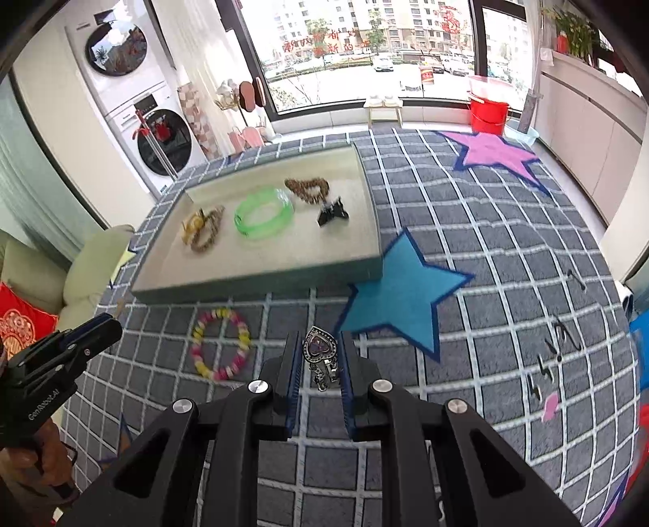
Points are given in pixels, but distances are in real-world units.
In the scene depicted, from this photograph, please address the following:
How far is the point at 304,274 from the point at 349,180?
169mm

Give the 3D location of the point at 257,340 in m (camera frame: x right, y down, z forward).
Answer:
(-0.052, 0.055, 0.207)

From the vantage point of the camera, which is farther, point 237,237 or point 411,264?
point 237,237

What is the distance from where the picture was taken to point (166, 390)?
0.19 metres

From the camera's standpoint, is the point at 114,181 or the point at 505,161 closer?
the point at 505,161

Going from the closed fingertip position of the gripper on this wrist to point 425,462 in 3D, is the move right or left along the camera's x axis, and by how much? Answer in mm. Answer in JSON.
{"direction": "right", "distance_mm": 24}

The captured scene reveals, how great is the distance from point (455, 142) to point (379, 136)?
0.439ft

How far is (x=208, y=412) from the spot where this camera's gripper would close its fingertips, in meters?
0.07

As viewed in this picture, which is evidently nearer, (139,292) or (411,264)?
(411,264)

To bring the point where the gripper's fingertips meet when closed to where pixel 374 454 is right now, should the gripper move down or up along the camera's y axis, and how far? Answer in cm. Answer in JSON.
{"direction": "down", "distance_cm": 8.4}

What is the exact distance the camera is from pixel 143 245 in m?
0.36

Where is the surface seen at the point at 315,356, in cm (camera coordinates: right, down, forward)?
(-0.1, 4.0, 12.1)

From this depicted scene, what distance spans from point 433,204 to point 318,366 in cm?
22.6

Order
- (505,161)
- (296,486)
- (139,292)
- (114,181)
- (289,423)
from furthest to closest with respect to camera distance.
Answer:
(114,181), (505,161), (139,292), (296,486), (289,423)

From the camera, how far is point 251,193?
0.34 metres

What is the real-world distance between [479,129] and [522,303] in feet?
5.91

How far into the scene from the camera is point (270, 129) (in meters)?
1.75

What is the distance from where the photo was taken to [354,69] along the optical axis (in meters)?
1.38

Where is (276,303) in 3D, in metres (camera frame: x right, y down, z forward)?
(-0.038, 0.024, 0.225)

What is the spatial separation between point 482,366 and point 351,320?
11.3 cm

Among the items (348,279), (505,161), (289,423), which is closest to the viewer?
(289,423)

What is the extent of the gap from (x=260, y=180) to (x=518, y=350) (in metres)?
0.38

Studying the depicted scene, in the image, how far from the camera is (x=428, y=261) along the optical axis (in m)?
0.21

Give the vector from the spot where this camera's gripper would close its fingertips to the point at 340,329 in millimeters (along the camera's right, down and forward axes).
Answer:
(17, 6, 67)

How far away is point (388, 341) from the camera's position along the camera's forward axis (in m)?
0.18

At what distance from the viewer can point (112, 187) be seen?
0.75 m

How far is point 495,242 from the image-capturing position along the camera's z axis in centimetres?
20.4
